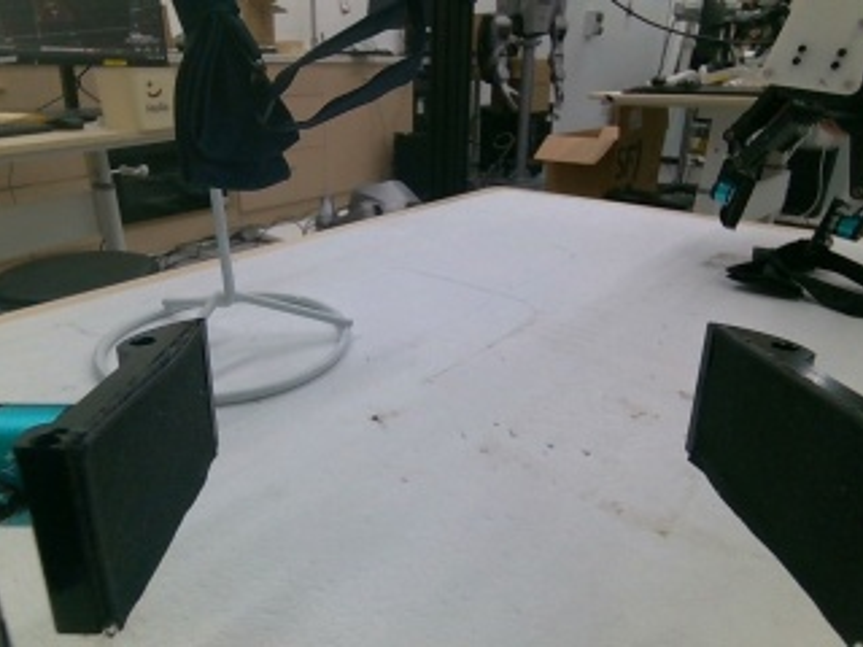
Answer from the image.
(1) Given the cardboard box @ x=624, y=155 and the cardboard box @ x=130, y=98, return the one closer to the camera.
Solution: Pretty sure it's the cardboard box @ x=130, y=98.
